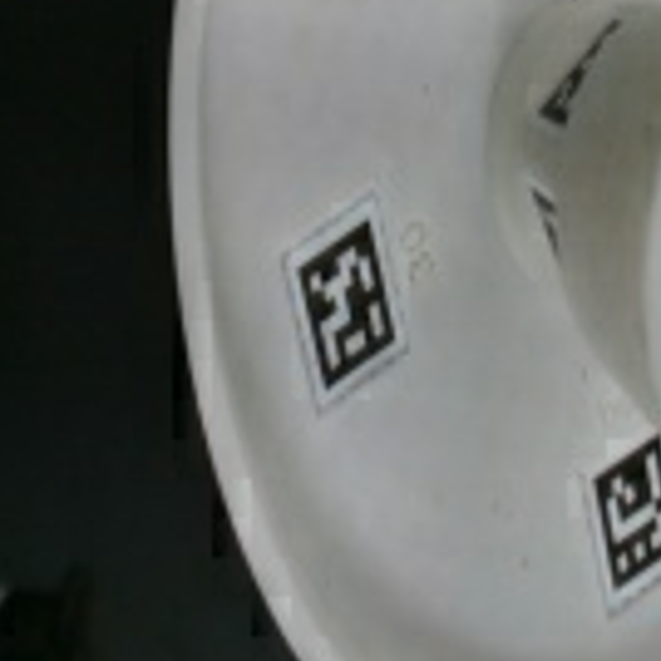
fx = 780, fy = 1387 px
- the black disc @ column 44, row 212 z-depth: Not found
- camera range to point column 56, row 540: 213mm
